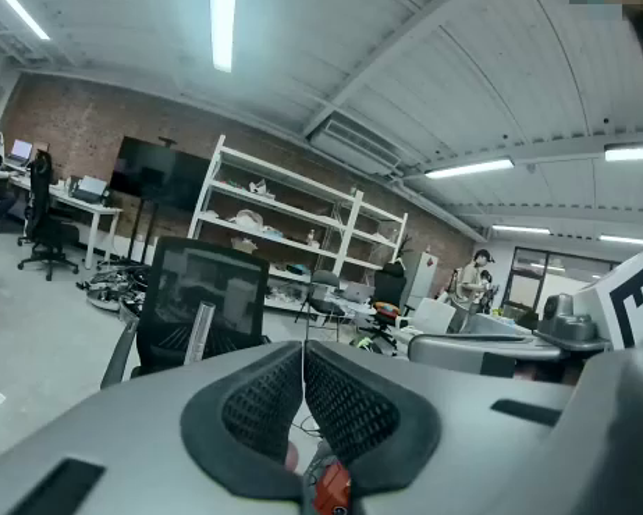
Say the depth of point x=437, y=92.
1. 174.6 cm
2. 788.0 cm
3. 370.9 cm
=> 1. 174.6 cm
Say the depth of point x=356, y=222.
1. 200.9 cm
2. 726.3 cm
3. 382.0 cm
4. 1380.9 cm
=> 3. 382.0 cm
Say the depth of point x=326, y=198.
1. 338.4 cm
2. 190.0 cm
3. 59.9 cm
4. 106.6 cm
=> 1. 338.4 cm
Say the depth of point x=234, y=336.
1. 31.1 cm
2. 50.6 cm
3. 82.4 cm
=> 3. 82.4 cm
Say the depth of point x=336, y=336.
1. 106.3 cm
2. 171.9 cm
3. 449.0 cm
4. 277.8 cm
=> 4. 277.8 cm
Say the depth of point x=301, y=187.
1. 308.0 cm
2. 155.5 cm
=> 1. 308.0 cm
